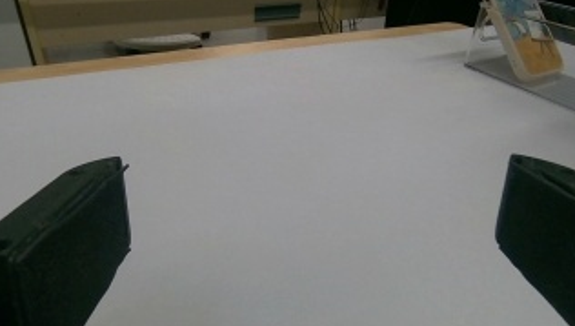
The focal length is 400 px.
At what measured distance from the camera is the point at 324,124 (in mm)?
335

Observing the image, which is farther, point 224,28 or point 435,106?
point 224,28

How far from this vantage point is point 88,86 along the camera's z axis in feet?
1.192

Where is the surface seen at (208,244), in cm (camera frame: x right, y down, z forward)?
(-4.3, 4.4, 21.4)

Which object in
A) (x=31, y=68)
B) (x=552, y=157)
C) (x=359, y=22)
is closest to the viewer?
(x=552, y=157)

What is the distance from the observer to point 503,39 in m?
0.435

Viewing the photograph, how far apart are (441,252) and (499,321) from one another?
0.144 ft

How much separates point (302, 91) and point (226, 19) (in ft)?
4.137

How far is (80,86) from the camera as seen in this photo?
362 mm

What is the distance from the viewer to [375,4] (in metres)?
1.805

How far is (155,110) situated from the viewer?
1.095 ft

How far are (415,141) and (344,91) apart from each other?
10.1 centimetres

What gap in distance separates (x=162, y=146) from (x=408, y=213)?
0.177 m

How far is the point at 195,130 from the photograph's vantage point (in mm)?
312

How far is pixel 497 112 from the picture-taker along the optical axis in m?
0.379

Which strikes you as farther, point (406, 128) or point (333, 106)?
point (333, 106)

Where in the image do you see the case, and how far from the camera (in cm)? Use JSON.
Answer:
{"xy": [512, 11], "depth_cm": 44.3}

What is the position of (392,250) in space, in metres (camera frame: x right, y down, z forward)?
(0.057, 0.048, 0.221)
